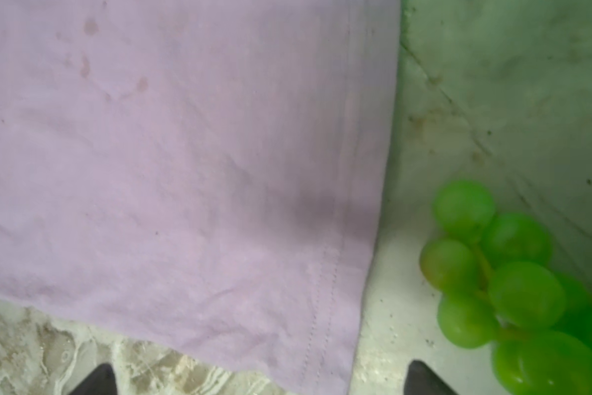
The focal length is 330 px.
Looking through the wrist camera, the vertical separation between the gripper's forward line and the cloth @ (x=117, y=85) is 5.4 centimeters up.
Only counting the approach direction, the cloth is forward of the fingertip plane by 11.7 centimeters.
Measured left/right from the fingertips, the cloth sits 7.3 centimeters left.
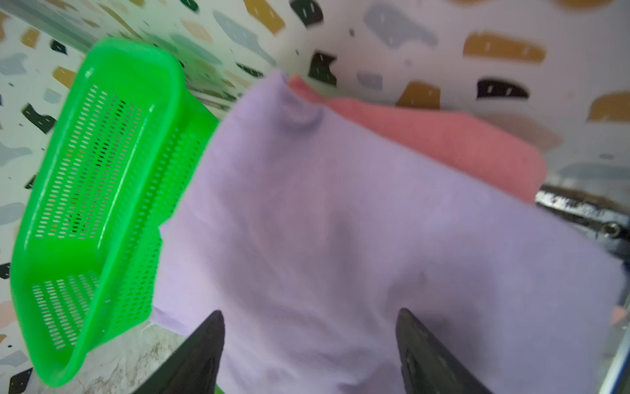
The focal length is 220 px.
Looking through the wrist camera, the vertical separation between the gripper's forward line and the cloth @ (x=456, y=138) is 5.6 centimeters up.
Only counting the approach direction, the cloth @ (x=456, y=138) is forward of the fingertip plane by 6.9 centimeters.
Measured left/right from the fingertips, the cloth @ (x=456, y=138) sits 8.8 centimeters right.
